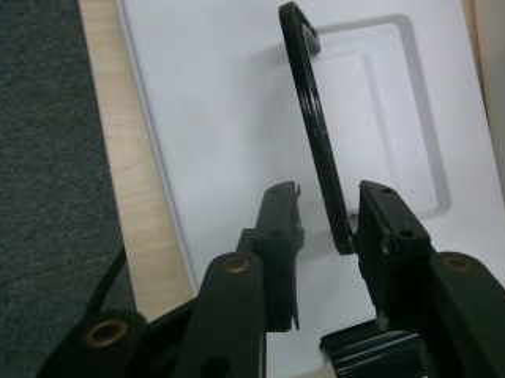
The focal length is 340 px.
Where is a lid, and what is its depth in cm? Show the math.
Position in the image: (221, 118)
Edges: (169, 197), (487, 129)
Apparent span = sqrt((487 - 169)**2 + (197 - 129)**2) = 325 px
True span ~ 18.0 cm
Distance = focal length * true span / apparent span = 340 * 18.0 / 325 = 18.8 cm
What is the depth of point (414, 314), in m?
0.08
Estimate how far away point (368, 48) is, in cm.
18.8
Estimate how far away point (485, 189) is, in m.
0.20
